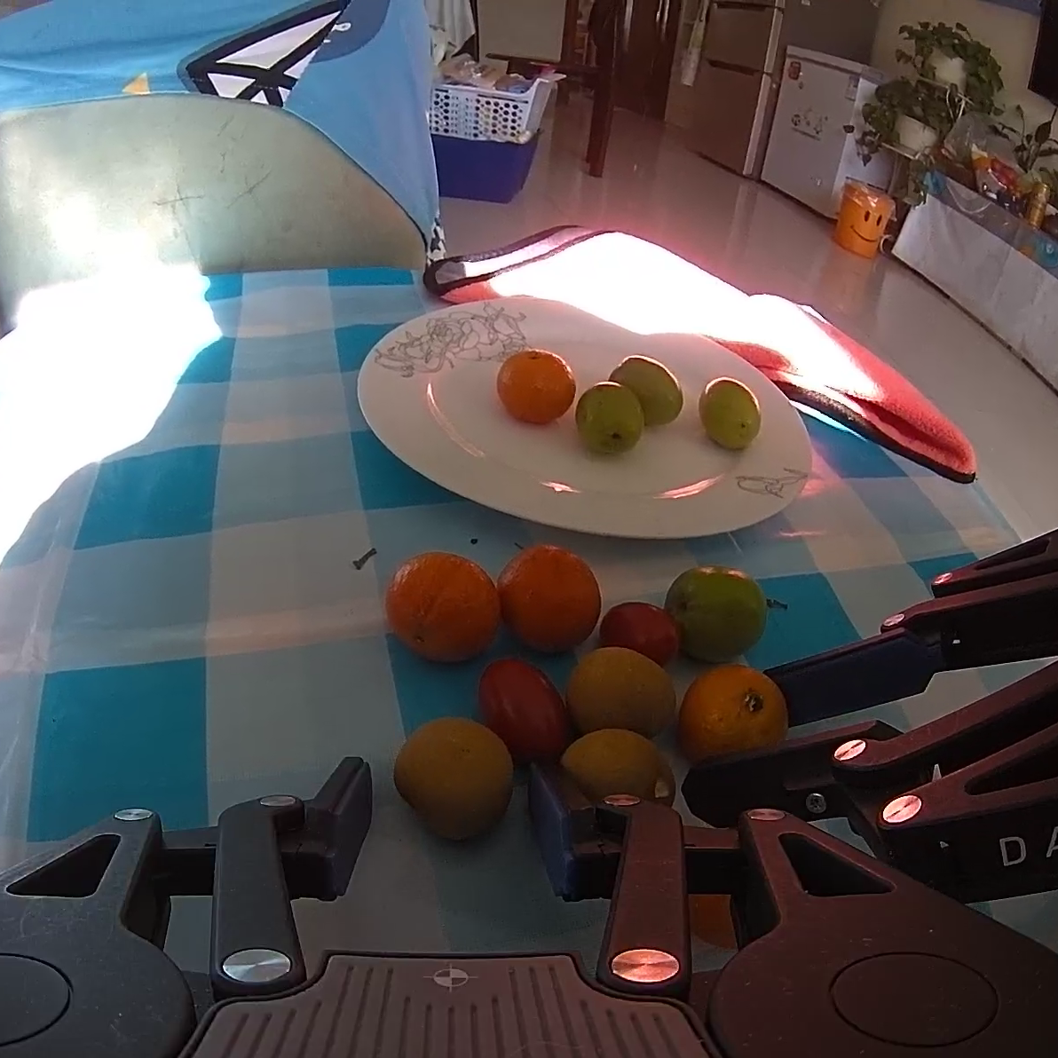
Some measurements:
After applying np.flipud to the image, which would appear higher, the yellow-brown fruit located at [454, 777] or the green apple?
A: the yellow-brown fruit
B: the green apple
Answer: A: the yellow-brown fruit
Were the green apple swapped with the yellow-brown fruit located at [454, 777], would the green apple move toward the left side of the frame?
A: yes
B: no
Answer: A: yes
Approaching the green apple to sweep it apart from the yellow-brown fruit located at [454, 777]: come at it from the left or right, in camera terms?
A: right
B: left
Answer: B: left
